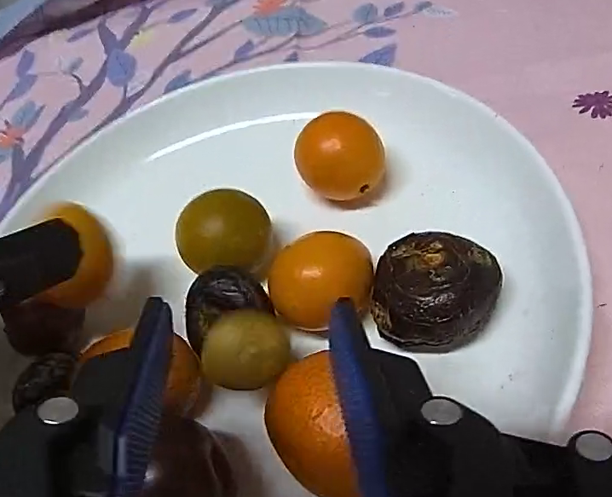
pixel of the small yellow-brown fruit	<245, 349>
